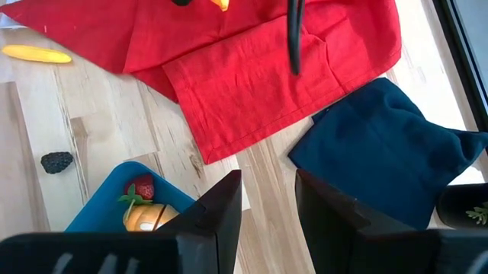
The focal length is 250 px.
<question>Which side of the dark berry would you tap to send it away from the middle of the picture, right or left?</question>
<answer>Right.</answer>
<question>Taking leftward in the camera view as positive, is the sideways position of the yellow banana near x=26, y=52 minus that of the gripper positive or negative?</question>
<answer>Positive.</answer>
